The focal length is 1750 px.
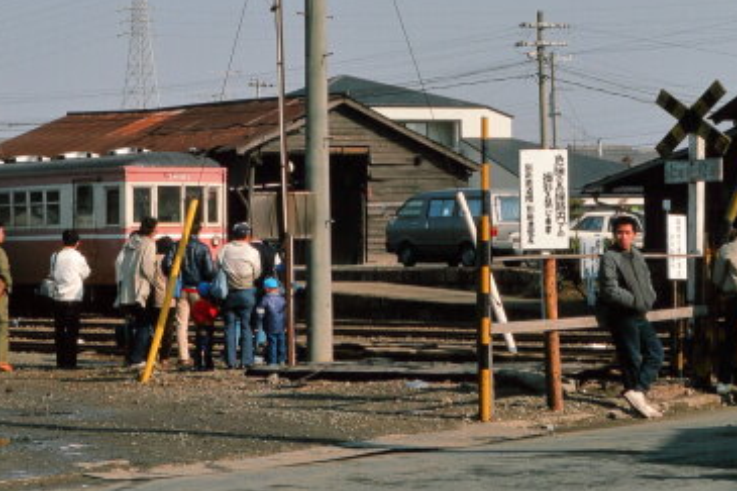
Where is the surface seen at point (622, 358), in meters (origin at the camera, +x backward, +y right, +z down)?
(-14.99, 2.16, 0.96)

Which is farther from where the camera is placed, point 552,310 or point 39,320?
point 39,320

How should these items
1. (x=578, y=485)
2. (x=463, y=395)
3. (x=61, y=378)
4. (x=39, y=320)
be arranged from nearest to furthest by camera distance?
(x=578, y=485) < (x=463, y=395) < (x=61, y=378) < (x=39, y=320)

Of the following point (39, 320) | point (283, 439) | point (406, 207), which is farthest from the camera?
point (406, 207)

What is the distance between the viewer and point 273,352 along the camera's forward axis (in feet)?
67.9

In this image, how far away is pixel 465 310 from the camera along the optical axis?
110ft

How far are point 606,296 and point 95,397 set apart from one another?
5537mm

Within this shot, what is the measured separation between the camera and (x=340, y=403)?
16.3 metres

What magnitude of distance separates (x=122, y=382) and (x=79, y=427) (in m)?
4.26

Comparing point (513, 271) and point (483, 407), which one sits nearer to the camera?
point (483, 407)

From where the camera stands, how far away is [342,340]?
27.0 m

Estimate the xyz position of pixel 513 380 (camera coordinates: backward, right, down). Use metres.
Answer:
(-16.98, 1.40, 1.30)

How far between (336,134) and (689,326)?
33.5 m

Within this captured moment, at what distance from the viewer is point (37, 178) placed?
3587 centimetres

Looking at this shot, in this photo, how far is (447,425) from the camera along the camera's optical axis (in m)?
14.6

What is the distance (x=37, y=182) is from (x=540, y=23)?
3598 centimetres

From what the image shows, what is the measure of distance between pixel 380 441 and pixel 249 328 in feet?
22.9

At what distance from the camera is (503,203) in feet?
153

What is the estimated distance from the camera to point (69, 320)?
21215 mm

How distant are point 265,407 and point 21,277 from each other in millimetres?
20297

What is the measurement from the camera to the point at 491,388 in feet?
48.8

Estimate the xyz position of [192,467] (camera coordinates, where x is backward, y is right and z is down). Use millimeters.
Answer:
(-12253, -1223, 1545)

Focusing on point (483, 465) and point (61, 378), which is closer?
point (483, 465)
